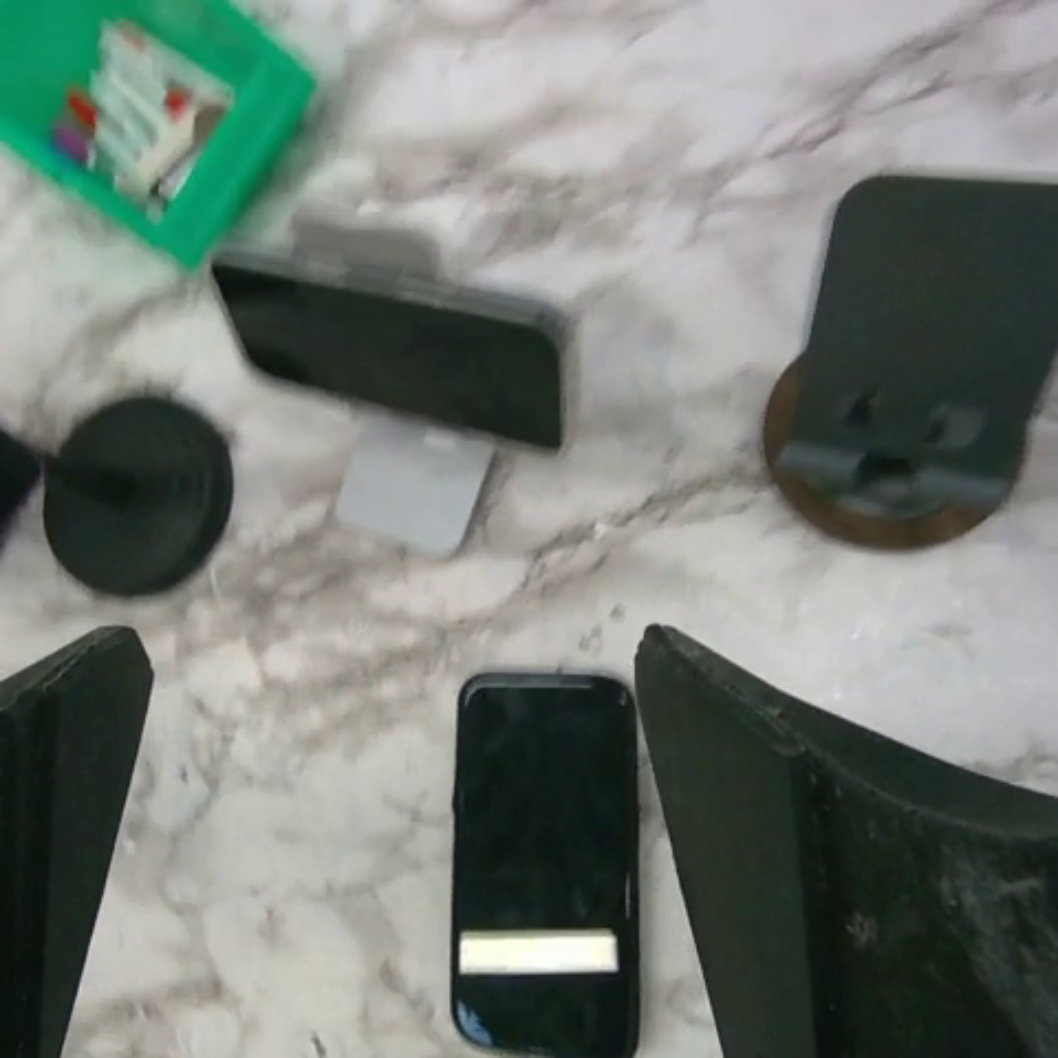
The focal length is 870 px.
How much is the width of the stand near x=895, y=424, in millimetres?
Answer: About 68 mm
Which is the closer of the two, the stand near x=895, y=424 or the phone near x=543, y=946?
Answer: The stand
